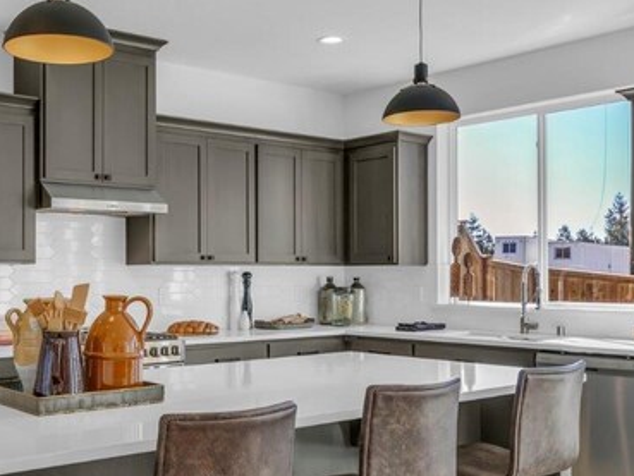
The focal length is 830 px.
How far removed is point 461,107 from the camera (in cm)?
610

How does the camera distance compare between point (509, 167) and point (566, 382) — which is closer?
point (566, 382)

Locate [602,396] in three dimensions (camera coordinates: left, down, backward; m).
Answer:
(-1.51, 0.84, -4.56)

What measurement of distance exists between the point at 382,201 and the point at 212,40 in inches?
70.5

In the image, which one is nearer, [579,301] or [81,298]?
[81,298]

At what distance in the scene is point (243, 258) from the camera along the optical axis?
586cm

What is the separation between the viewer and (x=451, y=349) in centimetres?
529

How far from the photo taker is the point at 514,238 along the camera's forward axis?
5872mm

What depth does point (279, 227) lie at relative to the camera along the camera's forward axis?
610 centimetres

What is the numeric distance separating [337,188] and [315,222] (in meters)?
0.37

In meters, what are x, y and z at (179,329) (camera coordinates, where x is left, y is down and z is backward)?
(0.92, 0.61, -5.48)

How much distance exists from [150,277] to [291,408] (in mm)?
3746

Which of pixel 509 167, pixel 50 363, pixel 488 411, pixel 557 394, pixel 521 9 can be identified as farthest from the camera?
pixel 509 167

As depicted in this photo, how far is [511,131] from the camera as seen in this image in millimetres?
5950

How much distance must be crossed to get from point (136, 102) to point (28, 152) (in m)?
0.78

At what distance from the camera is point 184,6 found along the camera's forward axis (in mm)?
4578

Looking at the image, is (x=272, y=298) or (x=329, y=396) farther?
(x=272, y=298)

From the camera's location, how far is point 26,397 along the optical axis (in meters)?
2.25

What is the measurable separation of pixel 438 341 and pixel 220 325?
1.63m

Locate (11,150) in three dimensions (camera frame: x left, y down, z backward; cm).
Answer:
(173, -50, -460)

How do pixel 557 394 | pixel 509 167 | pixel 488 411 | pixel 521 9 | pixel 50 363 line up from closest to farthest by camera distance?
pixel 50 363, pixel 557 394, pixel 488 411, pixel 521 9, pixel 509 167

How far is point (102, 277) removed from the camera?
5.35 m

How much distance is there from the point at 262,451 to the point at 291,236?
4.25 meters
